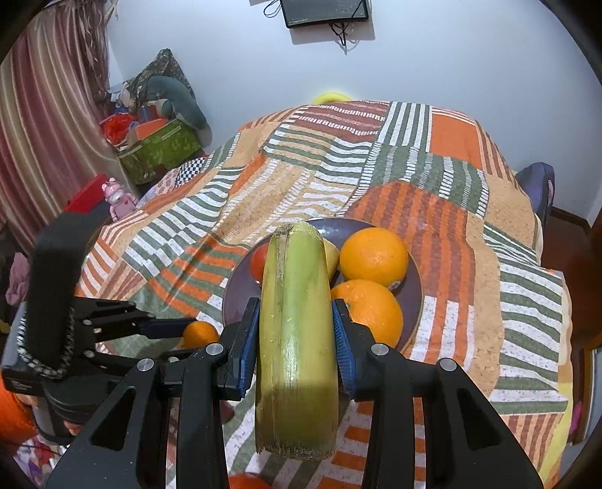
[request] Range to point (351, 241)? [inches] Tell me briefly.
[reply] Estimated at 8.1 inches.
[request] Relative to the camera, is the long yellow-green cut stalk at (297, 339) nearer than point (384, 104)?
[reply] Yes.
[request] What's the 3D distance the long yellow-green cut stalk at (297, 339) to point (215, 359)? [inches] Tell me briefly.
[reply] About 1.2 inches.
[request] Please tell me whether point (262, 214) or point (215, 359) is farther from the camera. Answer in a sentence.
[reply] Point (262, 214) is more distant.
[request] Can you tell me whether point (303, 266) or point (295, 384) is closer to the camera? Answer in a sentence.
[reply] Point (295, 384) is nearer.
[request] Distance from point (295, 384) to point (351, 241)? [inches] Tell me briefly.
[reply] Looks like 6.0 inches.
